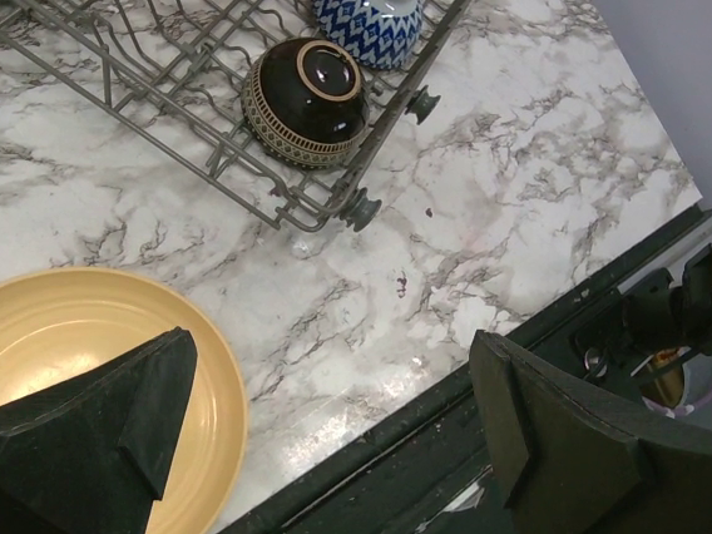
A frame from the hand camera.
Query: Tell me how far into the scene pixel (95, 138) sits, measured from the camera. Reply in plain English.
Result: The estimated depth of pixel (95, 138) from the camera is 36.6 cm.
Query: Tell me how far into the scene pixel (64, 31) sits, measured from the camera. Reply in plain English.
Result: The estimated depth of pixel (64, 31) from the camera is 37.9 cm.
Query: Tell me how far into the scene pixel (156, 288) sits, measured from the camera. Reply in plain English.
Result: The estimated depth of pixel (156, 288) from the camera is 32.9 cm.
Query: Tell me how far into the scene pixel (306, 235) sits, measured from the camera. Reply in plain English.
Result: The estimated depth of pixel (306, 235) from the camera is 41.7 cm.
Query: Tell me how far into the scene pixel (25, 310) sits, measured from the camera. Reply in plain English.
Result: The estimated depth of pixel (25, 310) from the camera is 30.4 cm.
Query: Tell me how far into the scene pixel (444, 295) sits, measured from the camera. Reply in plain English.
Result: The estimated depth of pixel (444, 295) from the camera is 46.0 cm.
